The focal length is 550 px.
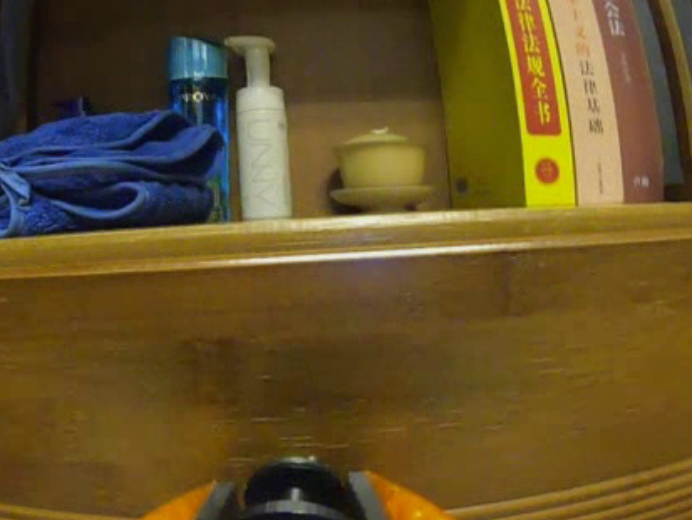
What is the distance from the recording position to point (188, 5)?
1.664ft

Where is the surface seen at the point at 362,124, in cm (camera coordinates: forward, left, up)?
(52.6, -1.8, 15.2)

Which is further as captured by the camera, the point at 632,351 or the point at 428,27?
the point at 428,27

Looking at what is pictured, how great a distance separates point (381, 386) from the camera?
0.152m

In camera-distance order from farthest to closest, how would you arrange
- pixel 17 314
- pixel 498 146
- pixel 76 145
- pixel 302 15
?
pixel 302 15 → pixel 498 146 → pixel 76 145 → pixel 17 314

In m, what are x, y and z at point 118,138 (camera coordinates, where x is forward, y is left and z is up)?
(0.302, 0.135, 0.085)

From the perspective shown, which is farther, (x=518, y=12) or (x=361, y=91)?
(x=361, y=91)

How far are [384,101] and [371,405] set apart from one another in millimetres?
439

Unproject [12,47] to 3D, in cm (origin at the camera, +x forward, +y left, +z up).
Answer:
(44.5, 33.3, 25.3)

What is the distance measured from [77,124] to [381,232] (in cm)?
24.6

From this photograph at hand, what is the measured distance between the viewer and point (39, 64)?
1.625 feet

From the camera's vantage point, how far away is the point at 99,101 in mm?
505

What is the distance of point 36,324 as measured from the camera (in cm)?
14.3

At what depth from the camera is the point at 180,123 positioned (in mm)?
362

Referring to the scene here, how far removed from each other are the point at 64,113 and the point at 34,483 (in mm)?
442

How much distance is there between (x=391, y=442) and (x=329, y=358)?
0.117ft

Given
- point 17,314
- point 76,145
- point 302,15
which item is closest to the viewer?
point 17,314

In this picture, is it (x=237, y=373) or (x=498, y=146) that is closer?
(x=237, y=373)

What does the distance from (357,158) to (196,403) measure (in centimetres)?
33.2

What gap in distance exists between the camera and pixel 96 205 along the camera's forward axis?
0.269 metres

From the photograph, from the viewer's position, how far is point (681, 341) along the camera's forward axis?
0.527 feet

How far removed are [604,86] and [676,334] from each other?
0.902 ft

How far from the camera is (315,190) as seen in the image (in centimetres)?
52.4
